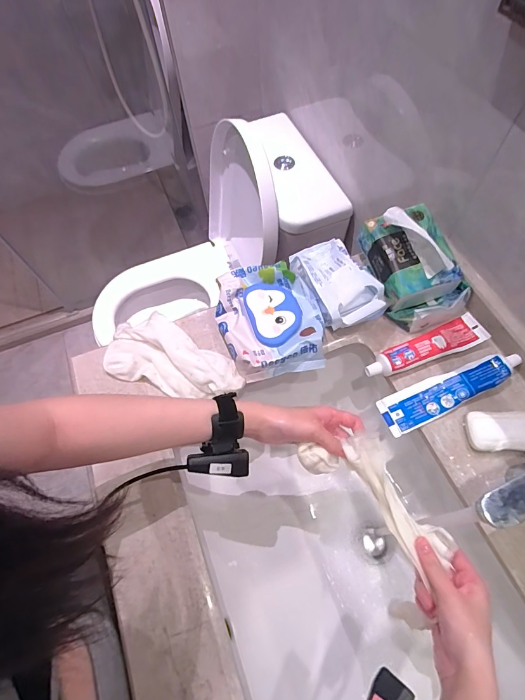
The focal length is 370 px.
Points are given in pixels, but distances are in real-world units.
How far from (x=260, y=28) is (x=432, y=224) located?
2.413 ft

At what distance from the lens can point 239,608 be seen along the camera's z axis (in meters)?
0.473

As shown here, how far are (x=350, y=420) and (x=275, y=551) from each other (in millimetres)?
257

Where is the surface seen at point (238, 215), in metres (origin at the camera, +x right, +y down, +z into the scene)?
(-0.078, -0.430, 1.178)

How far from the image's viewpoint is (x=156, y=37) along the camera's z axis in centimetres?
116.4

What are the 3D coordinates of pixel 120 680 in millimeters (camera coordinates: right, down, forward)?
(-144, 334, 371)

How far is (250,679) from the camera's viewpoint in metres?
0.428

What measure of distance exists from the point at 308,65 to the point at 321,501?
3.086 feet

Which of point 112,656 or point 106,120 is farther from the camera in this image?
point 106,120

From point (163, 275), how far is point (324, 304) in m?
0.860

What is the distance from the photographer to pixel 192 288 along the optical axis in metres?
1.274

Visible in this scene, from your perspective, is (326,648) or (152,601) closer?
(152,601)

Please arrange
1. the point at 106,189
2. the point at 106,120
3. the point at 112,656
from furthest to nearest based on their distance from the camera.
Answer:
the point at 106,120, the point at 106,189, the point at 112,656

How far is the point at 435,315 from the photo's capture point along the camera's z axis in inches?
20.76

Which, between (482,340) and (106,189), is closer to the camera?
(482,340)

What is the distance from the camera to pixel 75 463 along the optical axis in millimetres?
344

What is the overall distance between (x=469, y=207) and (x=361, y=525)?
1.648 feet

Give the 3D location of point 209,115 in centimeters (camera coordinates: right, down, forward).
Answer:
(-15.6, -69.3, 108.3)

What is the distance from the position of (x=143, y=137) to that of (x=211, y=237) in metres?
0.814

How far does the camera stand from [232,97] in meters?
1.054

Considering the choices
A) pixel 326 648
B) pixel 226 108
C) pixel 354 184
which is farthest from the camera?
pixel 226 108

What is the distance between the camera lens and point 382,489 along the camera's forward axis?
40.9cm

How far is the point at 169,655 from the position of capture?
381mm
